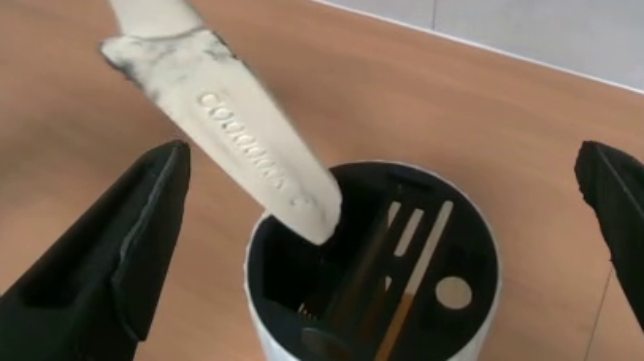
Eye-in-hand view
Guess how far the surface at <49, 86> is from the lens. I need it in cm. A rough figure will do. 81 centimetres
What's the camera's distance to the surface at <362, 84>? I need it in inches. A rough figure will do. 29 inches
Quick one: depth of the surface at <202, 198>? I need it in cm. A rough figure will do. 61 centimetres
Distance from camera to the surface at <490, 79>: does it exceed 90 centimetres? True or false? false
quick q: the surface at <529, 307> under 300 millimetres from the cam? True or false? false
